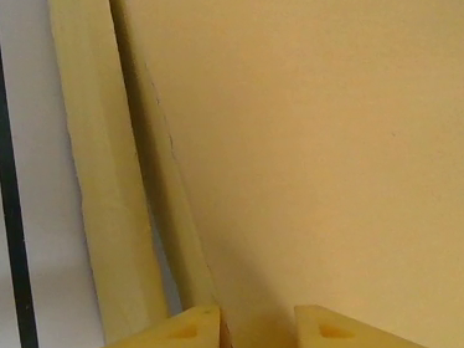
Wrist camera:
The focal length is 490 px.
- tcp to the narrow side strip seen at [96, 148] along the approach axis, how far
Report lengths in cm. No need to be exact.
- 3 cm ahead.
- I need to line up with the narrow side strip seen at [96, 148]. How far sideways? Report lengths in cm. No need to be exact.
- 4 cm to the left, approximately.
